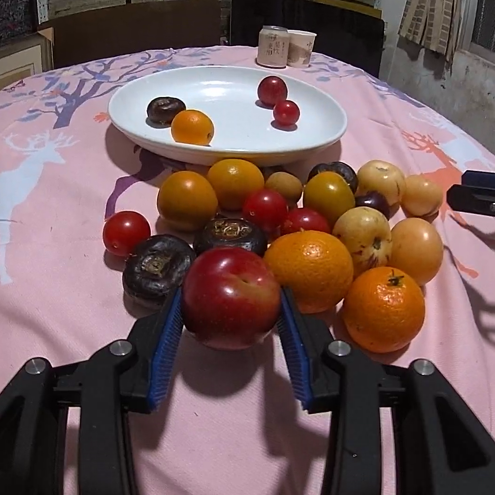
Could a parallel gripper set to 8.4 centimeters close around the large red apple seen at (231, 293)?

yes

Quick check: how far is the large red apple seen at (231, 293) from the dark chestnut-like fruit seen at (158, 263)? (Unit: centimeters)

6.1 centimeters

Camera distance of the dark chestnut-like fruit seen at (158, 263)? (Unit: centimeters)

14.4 centimeters

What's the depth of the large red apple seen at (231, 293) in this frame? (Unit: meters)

0.096 meters

